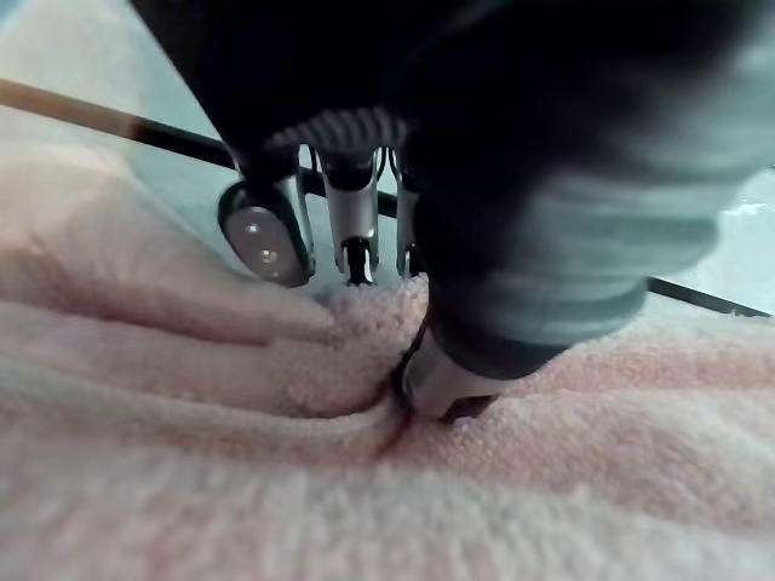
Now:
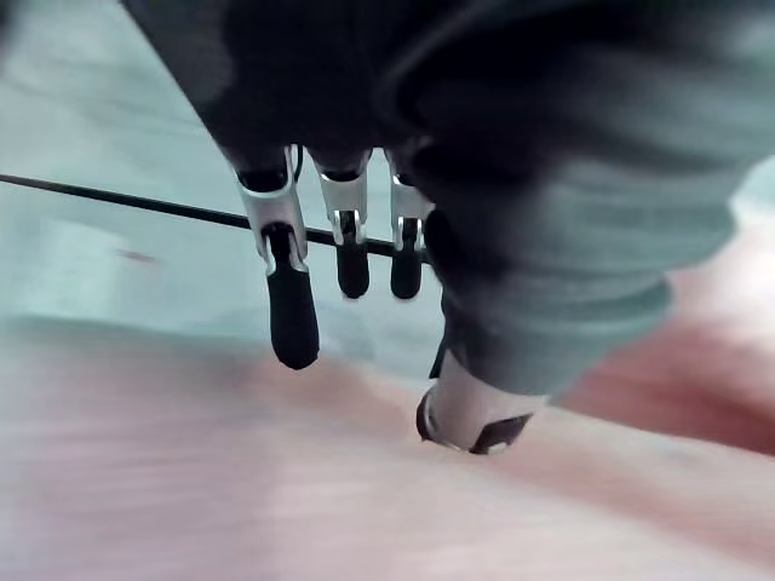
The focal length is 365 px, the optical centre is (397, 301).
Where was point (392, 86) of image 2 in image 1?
on the gripper
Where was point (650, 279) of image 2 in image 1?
on the gripper
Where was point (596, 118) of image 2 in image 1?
on the gripper
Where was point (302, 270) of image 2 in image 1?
moved
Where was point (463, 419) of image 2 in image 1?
on the gripper
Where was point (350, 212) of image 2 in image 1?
moved
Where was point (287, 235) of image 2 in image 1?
moved
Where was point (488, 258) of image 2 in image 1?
on the gripper
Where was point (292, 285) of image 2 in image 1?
moved
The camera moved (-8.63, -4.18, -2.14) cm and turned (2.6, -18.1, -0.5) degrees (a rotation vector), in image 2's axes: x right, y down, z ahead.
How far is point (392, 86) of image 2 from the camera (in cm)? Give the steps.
Same point in image 1: it moves with the camera, so can't triangulate
Depth by eye ≈ 6.0 cm
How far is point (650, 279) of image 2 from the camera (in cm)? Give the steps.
Same point in image 1: it moves with the camera, so can't triangulate
Depth by eye ≈ 6.1 cm
